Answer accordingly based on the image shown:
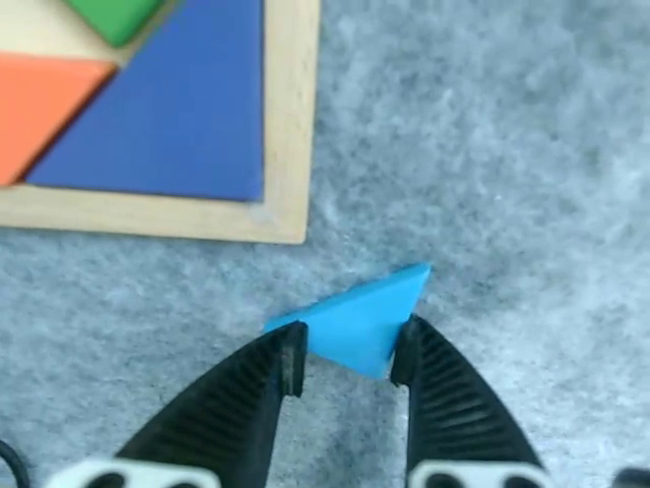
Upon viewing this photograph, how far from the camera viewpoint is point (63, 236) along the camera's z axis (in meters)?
0.107

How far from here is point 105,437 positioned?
147mm

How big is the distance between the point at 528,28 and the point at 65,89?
0.276 feet

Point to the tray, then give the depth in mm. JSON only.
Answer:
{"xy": [288, 123], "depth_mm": 85}

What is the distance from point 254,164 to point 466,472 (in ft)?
0.218

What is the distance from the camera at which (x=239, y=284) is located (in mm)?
115

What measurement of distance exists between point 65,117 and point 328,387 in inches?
3.81

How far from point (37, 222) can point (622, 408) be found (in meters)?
0.171

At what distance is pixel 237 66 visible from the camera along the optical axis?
8.1 centimetres

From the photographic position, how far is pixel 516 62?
0.088 metres

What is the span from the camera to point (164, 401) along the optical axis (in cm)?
13.9

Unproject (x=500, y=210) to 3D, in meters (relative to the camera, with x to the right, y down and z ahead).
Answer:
(0.038, -0.008, 0.106)

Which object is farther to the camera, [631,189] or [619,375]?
[619,375]

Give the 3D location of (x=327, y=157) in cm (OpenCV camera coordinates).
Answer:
(-0.2, -1.9, 9.8)

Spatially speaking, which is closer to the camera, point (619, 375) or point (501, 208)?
point (501, 208)

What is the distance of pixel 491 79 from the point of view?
3.54 inches

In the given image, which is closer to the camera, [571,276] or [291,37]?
[291,37]

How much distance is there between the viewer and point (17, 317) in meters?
0.120
